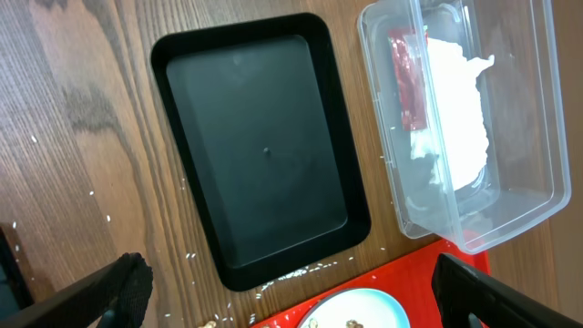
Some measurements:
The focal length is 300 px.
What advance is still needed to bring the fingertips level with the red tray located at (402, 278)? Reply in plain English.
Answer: Moving straight along its axis, the tool tip reaches the level of the red tray located at (402, 278) after 0.240 meters.
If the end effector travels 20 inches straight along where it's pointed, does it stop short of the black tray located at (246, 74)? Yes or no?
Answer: No.
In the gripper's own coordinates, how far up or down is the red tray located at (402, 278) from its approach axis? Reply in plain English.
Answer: In the gripper's frame, the vertical correction needed to align with the red tray located at (402, 278) is 0.263 meters down.
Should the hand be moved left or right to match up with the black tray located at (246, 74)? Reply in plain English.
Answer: The side of the gripper that the black tray located at (246, 74) is on is the left.
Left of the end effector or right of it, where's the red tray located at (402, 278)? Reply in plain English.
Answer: Measured against the claw, the red tray located at (402, 278) lies right.
